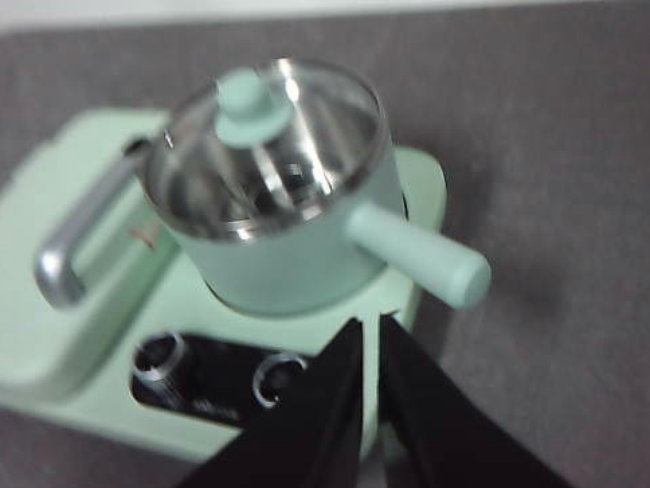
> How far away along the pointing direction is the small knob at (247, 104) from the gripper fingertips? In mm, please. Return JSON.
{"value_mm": 242}
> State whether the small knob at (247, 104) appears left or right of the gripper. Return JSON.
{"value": "left"}
